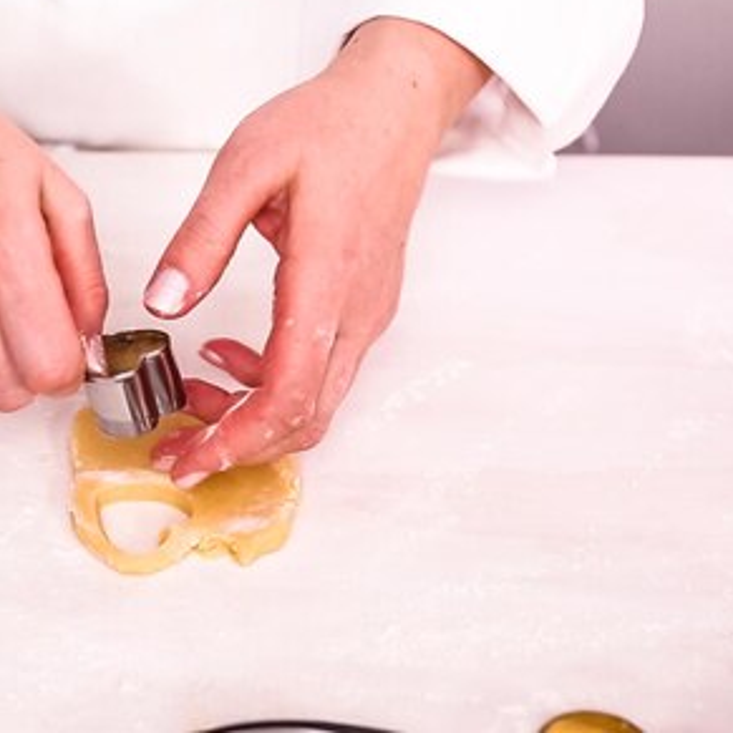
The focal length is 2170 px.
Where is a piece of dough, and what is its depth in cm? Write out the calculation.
Position in the image: (207, 505)
Edge pixels: (74, 479), (290, 522)
Size in the image = sqrt((290 - 74)^2 + (522 - 479)^2) = 220 px
True size: about 7.8 cm
Distance = focal length * true size / size in the image = 2170 * 7.8 / 220 = 76.9 cm
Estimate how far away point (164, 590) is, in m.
0.74
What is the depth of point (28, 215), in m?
0.75
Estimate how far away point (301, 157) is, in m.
0.78
